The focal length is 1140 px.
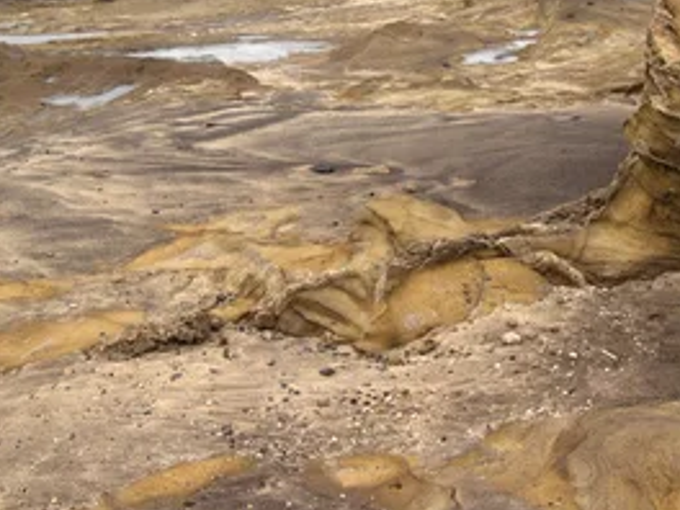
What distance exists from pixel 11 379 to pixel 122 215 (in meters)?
1.99

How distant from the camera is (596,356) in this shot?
436 centimetres

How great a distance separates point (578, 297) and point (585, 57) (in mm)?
4532

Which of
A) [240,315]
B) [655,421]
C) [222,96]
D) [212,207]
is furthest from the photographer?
[222,96]

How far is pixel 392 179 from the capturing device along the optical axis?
22.2 ft

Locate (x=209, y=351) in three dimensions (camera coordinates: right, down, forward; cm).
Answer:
(-55, 40, 481)

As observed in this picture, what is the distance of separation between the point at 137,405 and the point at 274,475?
766mm

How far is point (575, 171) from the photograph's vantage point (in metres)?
6.47

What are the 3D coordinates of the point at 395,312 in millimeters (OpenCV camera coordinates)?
(245, 254, 5042)

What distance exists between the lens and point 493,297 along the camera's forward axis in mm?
5098

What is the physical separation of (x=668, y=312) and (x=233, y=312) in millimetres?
1896

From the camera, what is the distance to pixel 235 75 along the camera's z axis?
30.6 ft

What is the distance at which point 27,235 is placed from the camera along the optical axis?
6.28m

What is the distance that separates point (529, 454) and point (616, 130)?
3.77m

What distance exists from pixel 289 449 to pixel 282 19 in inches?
339

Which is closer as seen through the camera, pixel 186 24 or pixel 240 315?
pixel 240 315

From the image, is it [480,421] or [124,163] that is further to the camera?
[124,163]

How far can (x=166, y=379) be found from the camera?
14.8 feet

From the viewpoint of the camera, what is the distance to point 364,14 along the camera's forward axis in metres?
11.8

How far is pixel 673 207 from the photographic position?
5.07m

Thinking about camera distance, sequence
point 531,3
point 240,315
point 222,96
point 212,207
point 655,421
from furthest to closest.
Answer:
point 531,3 → point 222,96 → point 212,207 → point 240,315 → point 655,421

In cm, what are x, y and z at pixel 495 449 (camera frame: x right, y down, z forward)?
(52, 64, 381)

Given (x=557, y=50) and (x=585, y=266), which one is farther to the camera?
(x=557, y=50)
